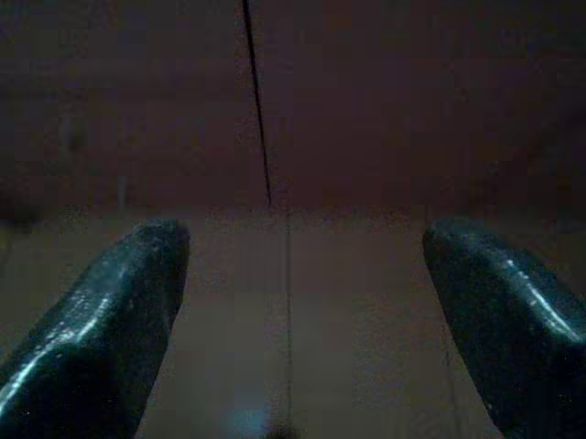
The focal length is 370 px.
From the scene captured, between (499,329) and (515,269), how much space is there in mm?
12

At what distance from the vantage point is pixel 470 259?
0.254 ft

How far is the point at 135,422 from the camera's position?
70mm

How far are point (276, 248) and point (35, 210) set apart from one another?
533 millimetres

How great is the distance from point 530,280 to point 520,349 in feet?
0.040

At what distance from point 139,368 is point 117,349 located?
0.010 meters

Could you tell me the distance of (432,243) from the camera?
0.313 ft

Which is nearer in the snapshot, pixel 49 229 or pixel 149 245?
pixel 149 245

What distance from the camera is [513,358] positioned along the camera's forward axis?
0.213 feet

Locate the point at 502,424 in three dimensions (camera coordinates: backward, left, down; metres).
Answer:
(-0.069, -0.040, 0.040)

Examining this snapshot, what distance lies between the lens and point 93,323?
0.058 m

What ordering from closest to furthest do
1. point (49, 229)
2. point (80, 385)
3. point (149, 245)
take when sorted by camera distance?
point (80, 385) < point (149, 245) < point (49, 229)

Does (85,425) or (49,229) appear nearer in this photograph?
(85,425)

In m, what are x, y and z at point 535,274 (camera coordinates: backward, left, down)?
(-0.065, -0.044, 0.011)

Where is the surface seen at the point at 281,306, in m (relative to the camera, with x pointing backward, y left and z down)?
(-0.718, 0.018, 0.180)

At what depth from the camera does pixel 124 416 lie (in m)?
0.065

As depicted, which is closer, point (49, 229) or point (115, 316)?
point (115, 316)

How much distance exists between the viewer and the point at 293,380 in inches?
26.19

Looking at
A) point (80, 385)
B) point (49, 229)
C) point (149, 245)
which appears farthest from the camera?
point (49, 229)

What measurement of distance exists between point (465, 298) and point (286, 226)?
69.9 cm

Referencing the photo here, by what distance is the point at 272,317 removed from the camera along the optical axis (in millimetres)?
710

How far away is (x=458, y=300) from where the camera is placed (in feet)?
0.271

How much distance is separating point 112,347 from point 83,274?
17 mm
